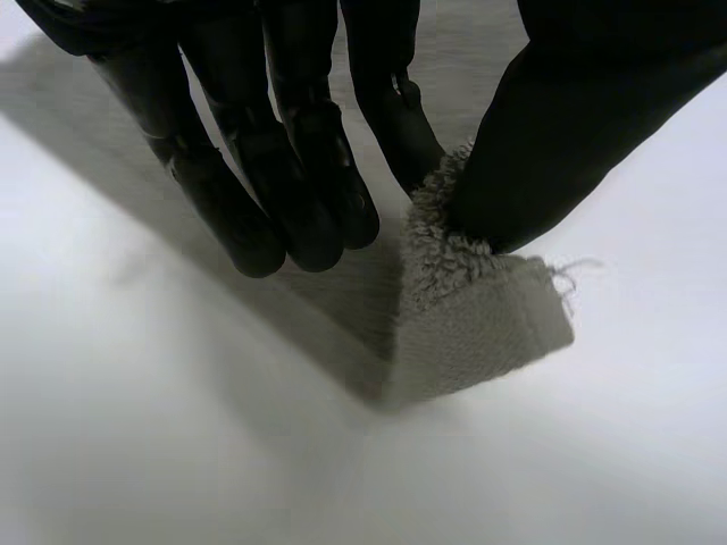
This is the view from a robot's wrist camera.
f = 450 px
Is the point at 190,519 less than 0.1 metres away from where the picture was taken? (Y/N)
N
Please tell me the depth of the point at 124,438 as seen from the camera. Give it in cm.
Close to 18.7 centimetres.
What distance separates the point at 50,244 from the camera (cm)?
21.5 centimetres or so.
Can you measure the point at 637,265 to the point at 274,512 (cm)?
~18.3 centimetres
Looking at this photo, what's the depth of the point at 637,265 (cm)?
I'd say 19.0 centimetres.
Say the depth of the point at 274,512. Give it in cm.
Around 17.5 centimetres.
